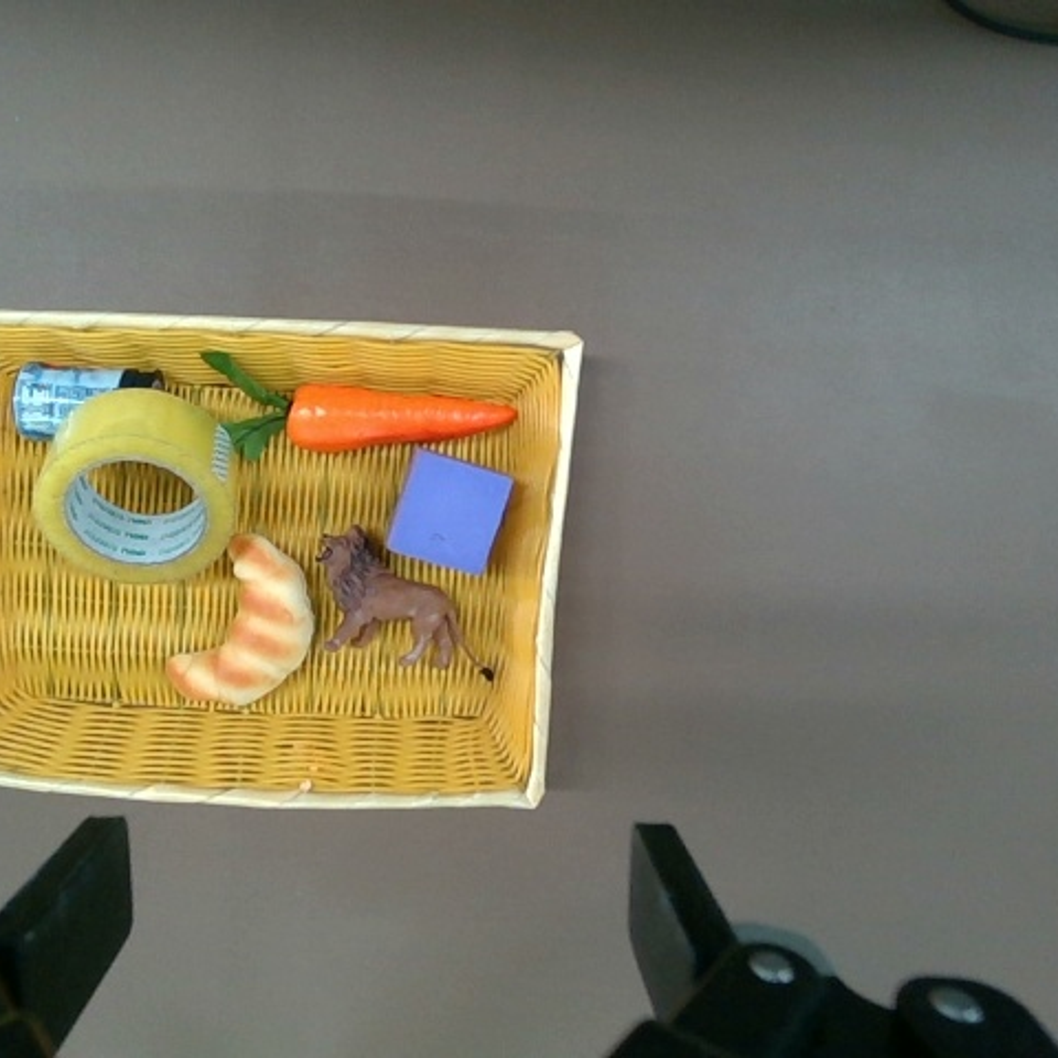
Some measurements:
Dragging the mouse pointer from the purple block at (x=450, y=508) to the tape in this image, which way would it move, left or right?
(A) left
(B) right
A
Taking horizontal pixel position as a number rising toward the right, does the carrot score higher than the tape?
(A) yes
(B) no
A
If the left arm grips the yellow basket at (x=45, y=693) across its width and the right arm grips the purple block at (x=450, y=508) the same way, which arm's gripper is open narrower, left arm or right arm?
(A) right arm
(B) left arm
A
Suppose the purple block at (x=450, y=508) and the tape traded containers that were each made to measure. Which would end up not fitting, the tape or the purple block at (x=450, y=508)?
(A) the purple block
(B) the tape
B
